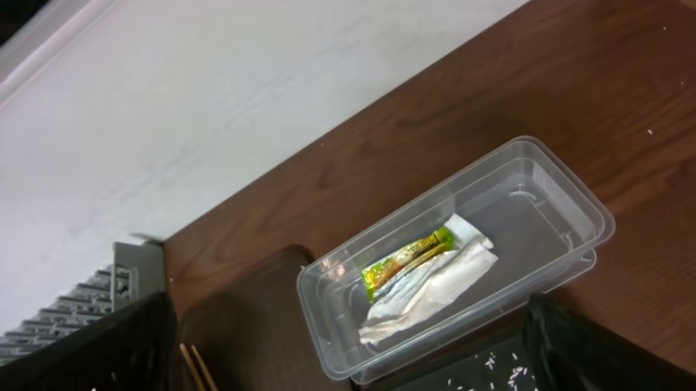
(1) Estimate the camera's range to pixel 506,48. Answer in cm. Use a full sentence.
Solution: From the lens, pixel 506,48 is about 54.1 cm away.
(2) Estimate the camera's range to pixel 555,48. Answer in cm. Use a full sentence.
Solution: From the lens, pixel 555,48 is about 50.3 cm away.
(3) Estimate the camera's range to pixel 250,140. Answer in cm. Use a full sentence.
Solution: From the lens, pixel 250,140 is about 59.6 cm away.
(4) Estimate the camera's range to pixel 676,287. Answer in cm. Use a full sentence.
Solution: From the lens, pixel 676,287 is about 34.7 cm away.
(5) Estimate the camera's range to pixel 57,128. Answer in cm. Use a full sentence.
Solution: From the lens, pixel 57,128 is about 47.9 cm away.
